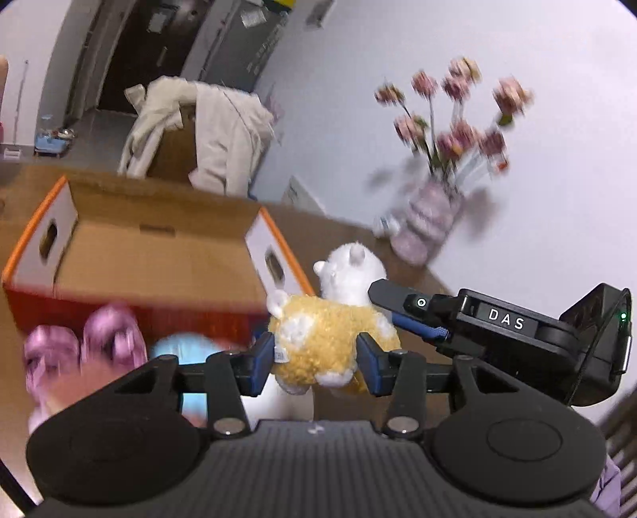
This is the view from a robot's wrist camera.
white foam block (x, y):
Not in the image
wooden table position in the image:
(414, 274)
